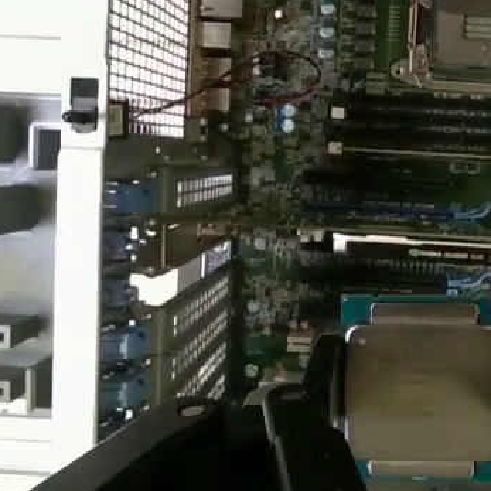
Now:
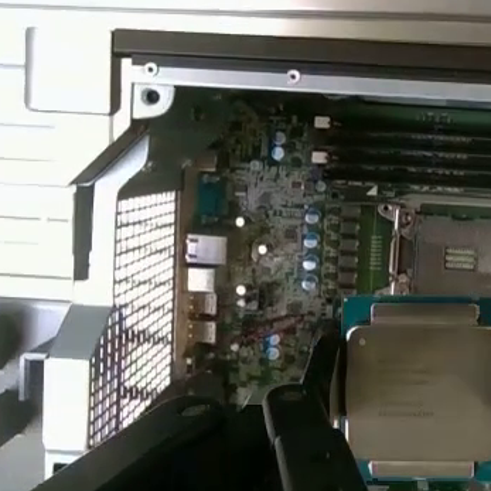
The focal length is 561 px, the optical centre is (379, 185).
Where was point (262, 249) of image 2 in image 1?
[278, 16]
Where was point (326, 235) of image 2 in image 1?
[342, 7]
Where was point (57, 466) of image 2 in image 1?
[75, 84]
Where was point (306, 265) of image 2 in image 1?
[322, 32]
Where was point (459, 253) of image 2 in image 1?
[478, 23]
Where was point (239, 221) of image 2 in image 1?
out of view
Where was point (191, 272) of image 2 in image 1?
[206, 26]
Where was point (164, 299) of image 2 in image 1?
[180, 38]
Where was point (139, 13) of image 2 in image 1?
out of view
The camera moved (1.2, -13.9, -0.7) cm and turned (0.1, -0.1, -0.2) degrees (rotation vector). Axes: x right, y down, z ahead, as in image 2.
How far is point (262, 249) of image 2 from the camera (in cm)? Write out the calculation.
Same point in image 1: (278, 16)
Lens distortion: small
Corrected for the turn = (278, 16) rotated by (-0.1, 0.1, 0.2) degrees = (280, 17)
Parallax in y = 17 - 249 = -232 px
Pixels from centre = 17 - 185 = -168 px
Depth = (focal length · move down - pixels from centre · move ahead) / parallax = (561 · (-13.9) - (-168) · (-0.7)) / (-232) = (-7797.9 - 117.6) / (-232) = -7915.5 / (-232) = 34.1 cm
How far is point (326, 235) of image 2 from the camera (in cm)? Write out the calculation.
Same point in image 1: (342, 7)
Lens distortion: small
Corrected for the turn = (342, 7) rotated by (-0.1, 0.1, 0.2) degrees = (344, 8)
Parallax in y = 8 - 235 = -227 px
Pixels from centre = 8 - 185 = -177 px
Depth = (focal length · move down - pixels from centre · move ahead) / parallax = (561 · (-13.9) - (-177) · (-0.7)) / (-227) = (-7797.9 - 123.9) / (-227) = -7921.8 / (-227) = 34.9 cm
